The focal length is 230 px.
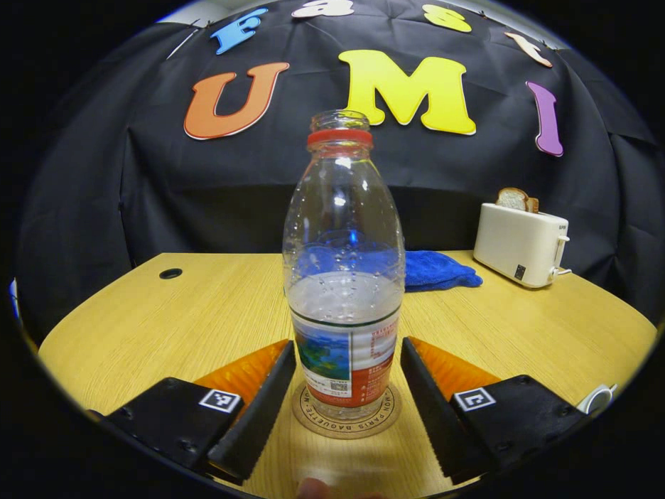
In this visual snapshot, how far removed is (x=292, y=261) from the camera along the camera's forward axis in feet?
0.333

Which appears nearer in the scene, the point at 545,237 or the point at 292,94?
the point at 545,237

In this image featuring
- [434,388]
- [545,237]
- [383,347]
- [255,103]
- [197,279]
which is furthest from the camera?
[255,103]

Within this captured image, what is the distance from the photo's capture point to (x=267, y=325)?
0.242m

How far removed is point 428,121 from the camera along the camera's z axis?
1.233ft

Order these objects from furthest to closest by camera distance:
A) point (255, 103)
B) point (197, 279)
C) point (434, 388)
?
point (255, 103) > point (197, 279) > point (434, 388)

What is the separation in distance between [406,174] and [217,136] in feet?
1.468

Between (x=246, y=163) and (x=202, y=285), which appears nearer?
(x=202, y=285)

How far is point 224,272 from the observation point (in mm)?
393

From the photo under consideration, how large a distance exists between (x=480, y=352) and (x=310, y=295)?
20.0cm

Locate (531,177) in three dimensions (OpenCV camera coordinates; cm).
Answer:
(51.3, -22.0, 39.2)

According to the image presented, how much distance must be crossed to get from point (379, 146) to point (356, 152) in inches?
14.39

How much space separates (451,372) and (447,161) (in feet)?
1.475

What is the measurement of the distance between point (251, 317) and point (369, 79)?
56.1 cm

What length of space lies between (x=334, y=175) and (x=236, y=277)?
339 mm

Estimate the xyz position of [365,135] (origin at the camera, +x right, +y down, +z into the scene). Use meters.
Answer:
(0.014, -0.061, 0.094)

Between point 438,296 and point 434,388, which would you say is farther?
point 438,296

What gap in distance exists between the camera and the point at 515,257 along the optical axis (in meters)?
0.304

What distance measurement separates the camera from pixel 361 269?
0.093 metres

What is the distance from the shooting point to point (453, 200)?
41.8 cm

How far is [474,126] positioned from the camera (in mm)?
364

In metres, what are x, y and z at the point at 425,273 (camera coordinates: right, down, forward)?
(0.143, 0.042, 0.328)

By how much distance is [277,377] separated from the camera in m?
0.103
